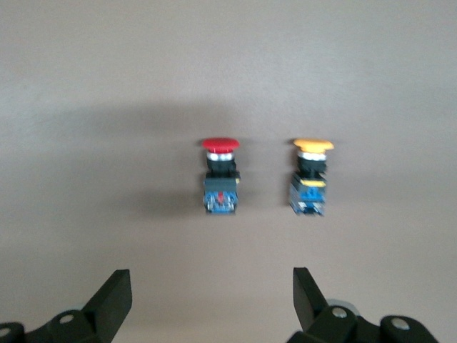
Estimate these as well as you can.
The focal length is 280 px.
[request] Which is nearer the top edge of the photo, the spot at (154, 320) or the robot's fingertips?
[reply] the robot's fingertips
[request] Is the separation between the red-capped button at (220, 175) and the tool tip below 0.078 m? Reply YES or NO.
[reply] NO
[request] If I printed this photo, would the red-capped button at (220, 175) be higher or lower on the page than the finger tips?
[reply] higher
